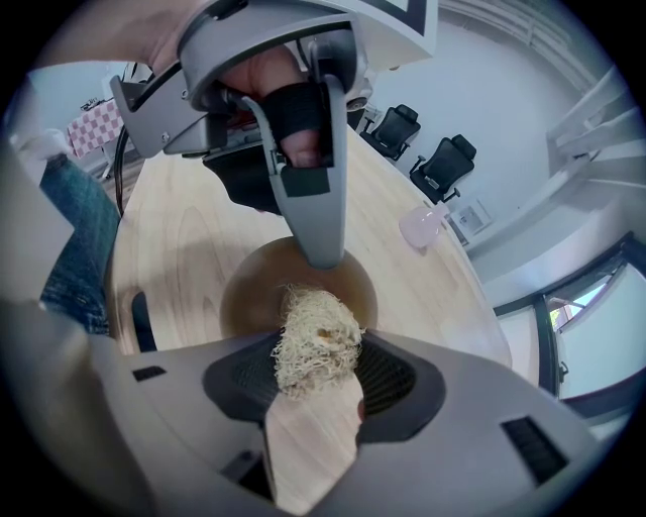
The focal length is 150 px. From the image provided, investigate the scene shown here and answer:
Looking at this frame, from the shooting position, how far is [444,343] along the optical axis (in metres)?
0.20

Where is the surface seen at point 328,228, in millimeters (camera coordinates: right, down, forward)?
(3, -14, 79)

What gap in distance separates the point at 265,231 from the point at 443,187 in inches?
89.37

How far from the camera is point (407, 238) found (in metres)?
0.28

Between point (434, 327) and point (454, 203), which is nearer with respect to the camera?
point (434, 327)

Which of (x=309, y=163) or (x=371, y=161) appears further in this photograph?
(x=371, y=161)

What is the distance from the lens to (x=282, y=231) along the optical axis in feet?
0.63

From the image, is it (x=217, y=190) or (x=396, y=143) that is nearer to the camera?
(x=217, y=190)

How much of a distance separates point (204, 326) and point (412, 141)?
2.67 m

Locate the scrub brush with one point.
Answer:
[314, 339]

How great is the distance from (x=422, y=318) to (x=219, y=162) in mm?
309

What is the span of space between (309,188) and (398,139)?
8.107 ft

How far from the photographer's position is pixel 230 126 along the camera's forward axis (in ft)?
0.24

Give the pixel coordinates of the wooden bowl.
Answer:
(246, 294)

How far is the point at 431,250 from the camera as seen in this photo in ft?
0.99

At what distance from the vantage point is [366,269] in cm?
21.1

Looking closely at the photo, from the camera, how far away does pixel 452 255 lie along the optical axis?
339mm

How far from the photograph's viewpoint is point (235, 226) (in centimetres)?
17.2

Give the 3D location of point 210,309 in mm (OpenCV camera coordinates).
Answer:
(-108, 53, 122)
